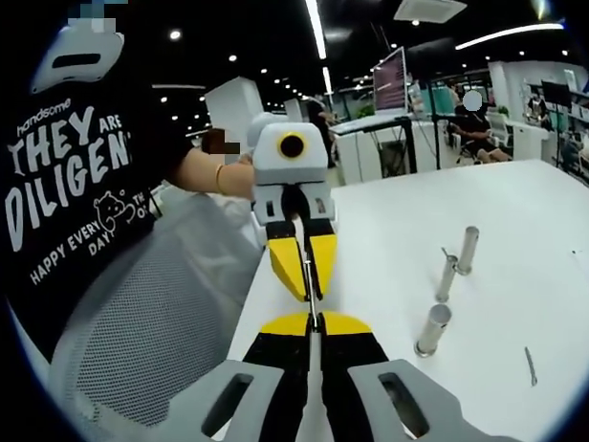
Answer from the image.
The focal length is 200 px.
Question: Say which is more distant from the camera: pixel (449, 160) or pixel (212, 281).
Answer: Pixel (449, 160).

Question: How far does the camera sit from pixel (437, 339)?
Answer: 11.8 cm.

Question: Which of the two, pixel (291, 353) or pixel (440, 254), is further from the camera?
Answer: Pixel (440, 254).

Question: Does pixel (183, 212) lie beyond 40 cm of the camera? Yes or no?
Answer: No.

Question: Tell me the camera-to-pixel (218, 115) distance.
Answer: 377.7 cm.

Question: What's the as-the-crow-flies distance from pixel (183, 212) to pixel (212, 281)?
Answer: 12.9 cm.

